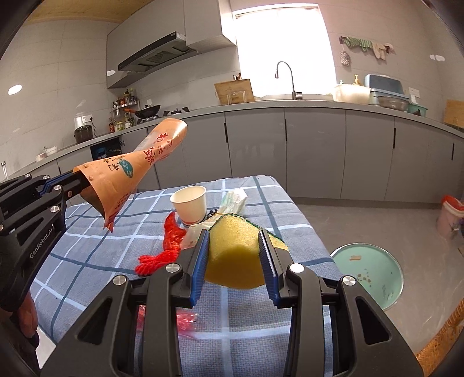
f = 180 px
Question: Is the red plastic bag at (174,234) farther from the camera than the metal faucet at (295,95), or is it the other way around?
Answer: the metal faucet

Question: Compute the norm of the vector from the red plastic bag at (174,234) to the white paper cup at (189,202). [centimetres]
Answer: 6.6 centimetres

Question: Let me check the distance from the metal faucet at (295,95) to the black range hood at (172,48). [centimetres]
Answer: 133.0 centimetres

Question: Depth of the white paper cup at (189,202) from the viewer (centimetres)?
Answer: 32.0 centimetres

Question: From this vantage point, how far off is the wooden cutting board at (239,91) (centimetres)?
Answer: 149.1 centimetres

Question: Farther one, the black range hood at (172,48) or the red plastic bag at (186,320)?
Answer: the black range hood

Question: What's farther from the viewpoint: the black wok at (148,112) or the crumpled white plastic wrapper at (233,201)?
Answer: the black wok

